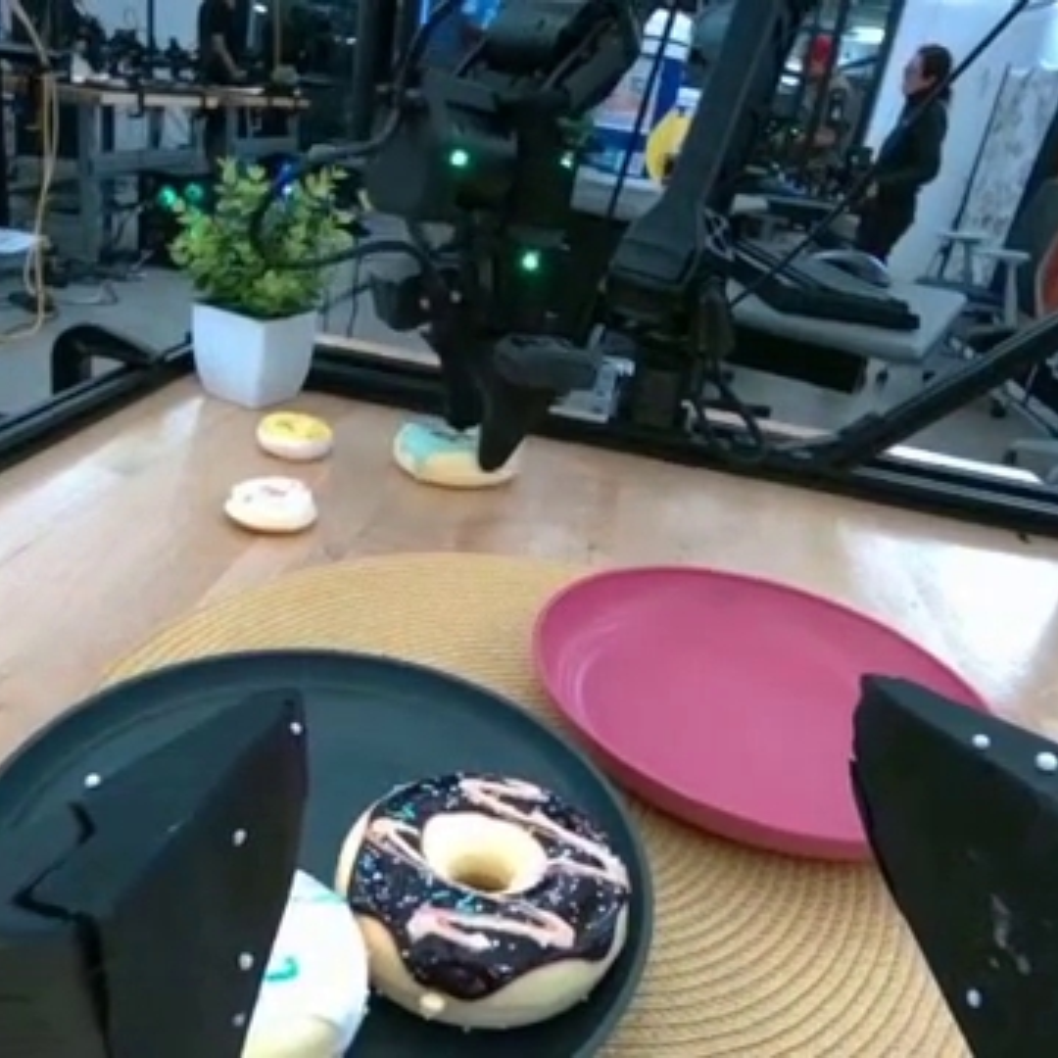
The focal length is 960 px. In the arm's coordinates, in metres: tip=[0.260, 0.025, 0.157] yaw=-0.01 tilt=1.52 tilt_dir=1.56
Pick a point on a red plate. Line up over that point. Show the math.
Red plate: pixel (771, 706)
Spot straight below the gripper: below the image
Offset right in the image ~ 0.140 m
Offset up in the image ~ 0.264 m
Image right, in the arm's axes = (cos(yaw), sin(yaw)) = (cos(-0.01), sin(-0.01)) = (1.000, -0.010)
Image up, in the arm's axes = (-sin(yaw), cos(yaw)) = (0.010, 1.000)
Move = offset right * image right + offset up * image up = 0.140 * (1.000, -0.010) + 0.264 * (0.010, 1.000) = (0.143, 0.263) m
New position = tip + move = (0.260, 0.025) + (0.143, 0.263) = (0.403, 0.288) m
Distance to move = sqrt(0.143**2 + 0.263**2) = 0.299 m
Lined up already (within 0.02 m)? 0.299 >= 0.02, so no
